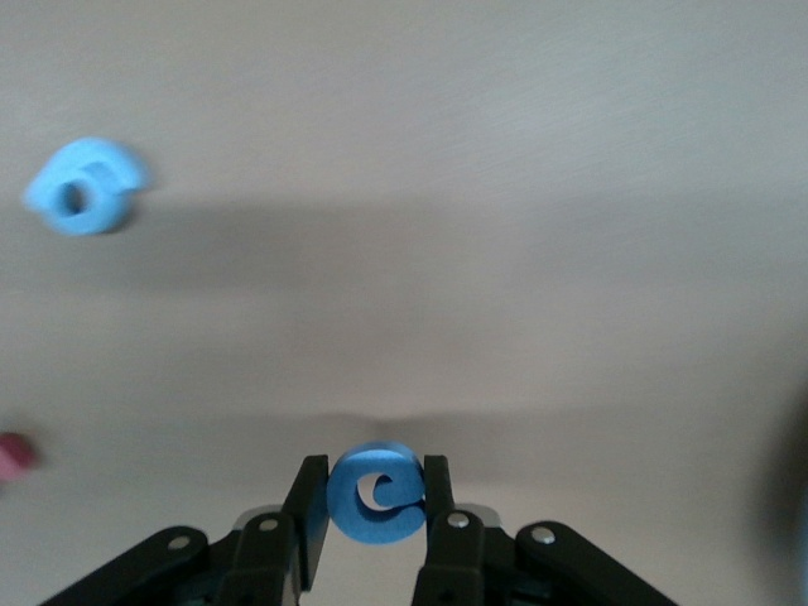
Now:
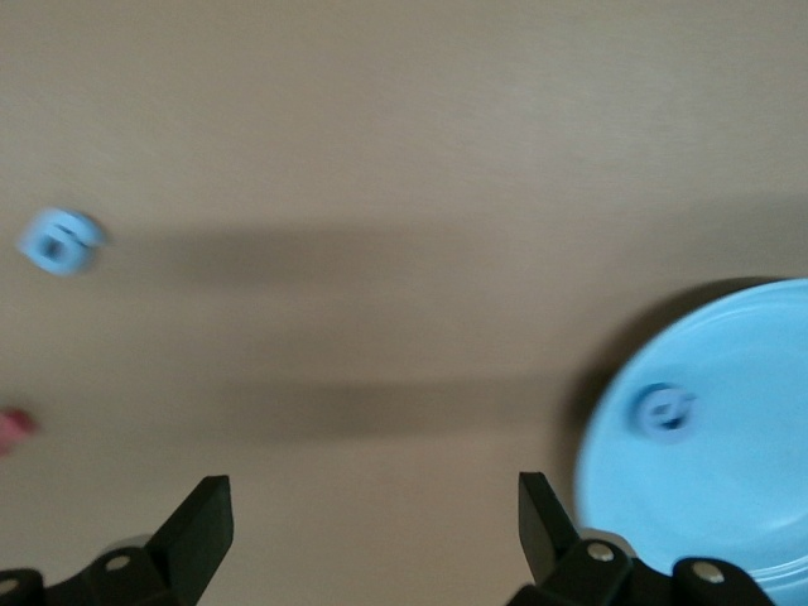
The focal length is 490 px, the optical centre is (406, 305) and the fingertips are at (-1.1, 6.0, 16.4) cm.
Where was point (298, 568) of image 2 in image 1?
out of view
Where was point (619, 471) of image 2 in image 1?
out of view
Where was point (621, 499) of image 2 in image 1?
out of view
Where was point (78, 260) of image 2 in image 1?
[108, 214]
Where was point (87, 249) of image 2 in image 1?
[122, 196]
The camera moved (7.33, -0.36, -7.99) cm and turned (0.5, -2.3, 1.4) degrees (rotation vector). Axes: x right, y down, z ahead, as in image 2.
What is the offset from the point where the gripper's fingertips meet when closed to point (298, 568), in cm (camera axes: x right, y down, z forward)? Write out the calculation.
Same point in image 1: out of view, so can't triangulate
Depth by eye ~ 28.8 cm
Right of the camera ~ -6.4 cm
Down from the camera ~ 15.7 cm
From the fingertips = (right, down, depth) - fingertips = (-6.4, 15.7, 28.8) - (-1.1, 6.0, 16.4) = (-5.3, 9.7, 12.4) cm
If I closed now, would that point be between the fingertips? no
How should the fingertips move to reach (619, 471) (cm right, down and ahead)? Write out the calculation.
Same point in image 1: out of view, so can't triangulate
Depth by eye ~ 26.2 cm
Right of the camera ~ 11.5 cm
Down from the camera ~ 9.0 cm
From the fingertips = (right, down, depth) - fingertips = (11.5, 9.0, 26.2) - (-1.1, 6.0, 16.4) = (12.6, 3.0, 9.8) cm
If I closed now, would that point be between the fingertips? no
